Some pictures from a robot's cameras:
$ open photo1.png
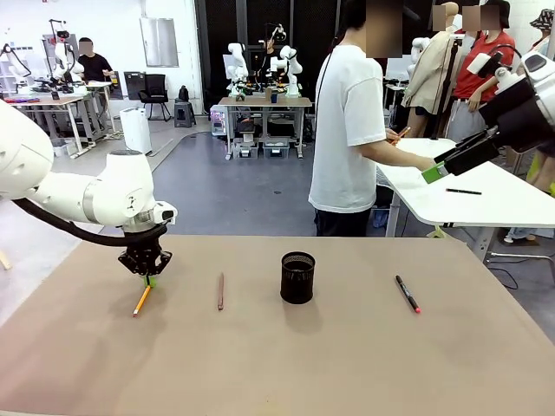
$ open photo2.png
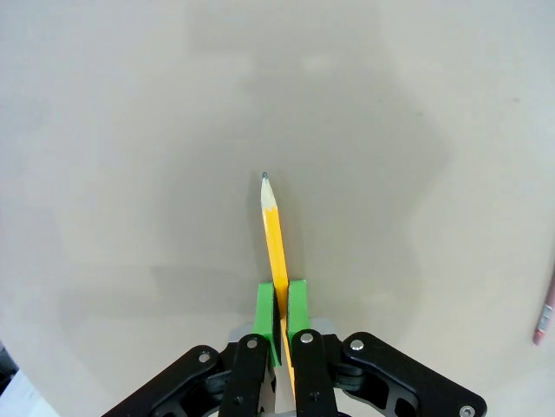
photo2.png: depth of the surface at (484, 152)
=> About 5 inches.
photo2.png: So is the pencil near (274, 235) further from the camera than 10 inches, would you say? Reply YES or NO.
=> NO.
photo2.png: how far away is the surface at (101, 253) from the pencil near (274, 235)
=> My estimate is 4 inches.
